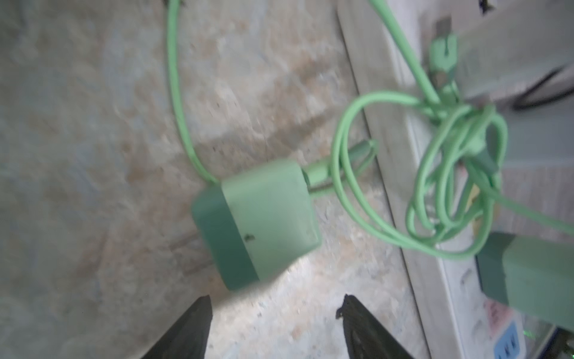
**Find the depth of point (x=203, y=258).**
9.7 cm.

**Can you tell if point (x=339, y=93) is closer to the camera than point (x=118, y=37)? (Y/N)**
N.

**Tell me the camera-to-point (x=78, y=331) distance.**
8.1 cm.

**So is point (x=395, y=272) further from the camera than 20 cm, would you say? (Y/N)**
N.

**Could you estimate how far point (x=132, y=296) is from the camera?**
8.7 cm.

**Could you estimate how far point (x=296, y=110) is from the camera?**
11.0 cm.

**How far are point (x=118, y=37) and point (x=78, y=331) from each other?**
11.1 cm.

